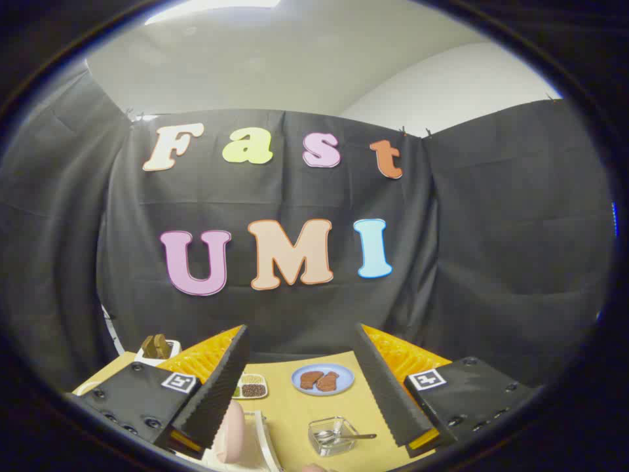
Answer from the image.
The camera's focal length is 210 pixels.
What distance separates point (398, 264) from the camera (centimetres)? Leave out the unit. 105.7
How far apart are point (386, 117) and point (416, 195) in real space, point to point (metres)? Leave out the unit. 1.289
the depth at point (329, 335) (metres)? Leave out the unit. 0.904
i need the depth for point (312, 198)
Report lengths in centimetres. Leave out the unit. 102.4
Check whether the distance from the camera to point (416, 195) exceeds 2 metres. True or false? false
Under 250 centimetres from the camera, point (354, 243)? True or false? true
